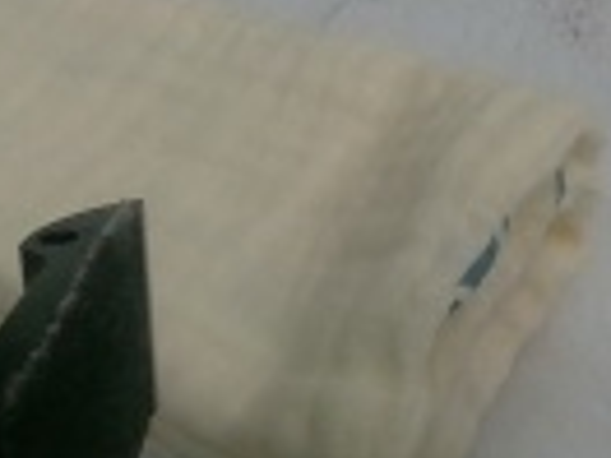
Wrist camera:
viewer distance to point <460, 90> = 14.5 centimeters
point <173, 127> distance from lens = 15.3 centimeters
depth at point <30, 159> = 14.8 centimeters
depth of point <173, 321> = 13.1 centimeters
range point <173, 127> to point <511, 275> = 5.6 centimeters
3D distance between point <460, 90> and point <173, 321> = 5.3 centimeters
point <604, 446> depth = 13.4 centimeters
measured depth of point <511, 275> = 13.1 centimeters
